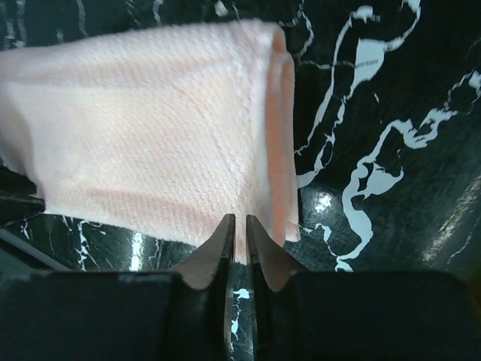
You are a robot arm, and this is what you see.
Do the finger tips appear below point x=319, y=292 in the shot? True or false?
false

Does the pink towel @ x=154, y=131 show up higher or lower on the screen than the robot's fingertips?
higher

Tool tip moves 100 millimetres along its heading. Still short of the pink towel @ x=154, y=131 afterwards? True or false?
false

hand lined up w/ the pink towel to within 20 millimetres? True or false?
false

